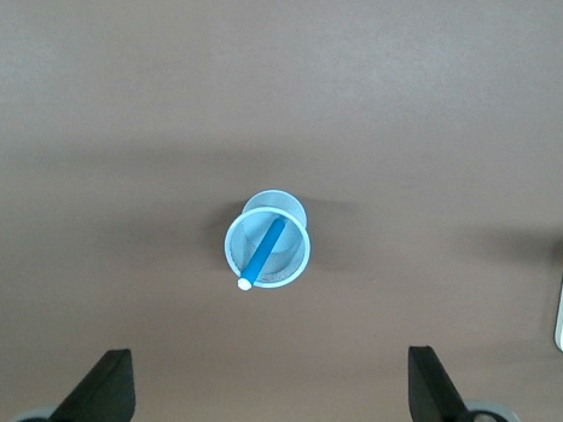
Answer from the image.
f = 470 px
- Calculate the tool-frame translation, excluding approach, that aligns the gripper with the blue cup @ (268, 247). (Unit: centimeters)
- You'd move 2.3 centimeters to the left and 4.8 centimeters down.
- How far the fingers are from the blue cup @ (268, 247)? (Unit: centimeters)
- The blue cup @ (268, 247) is 35.6 centimeters away.
